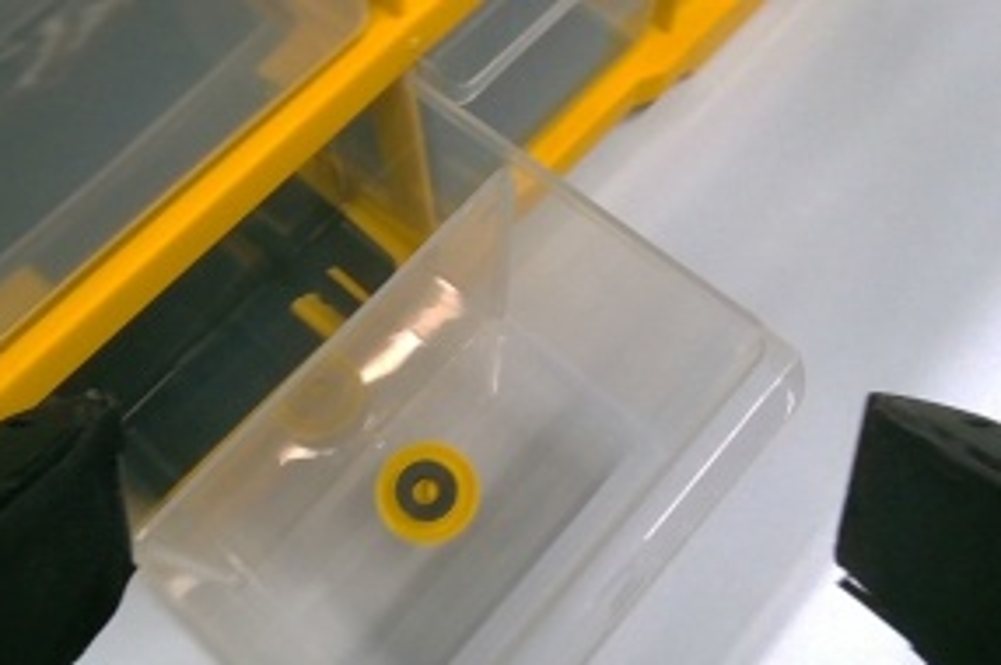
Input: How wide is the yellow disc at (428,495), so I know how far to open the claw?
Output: 2.9 cm
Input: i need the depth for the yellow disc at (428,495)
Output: 21.9 cm
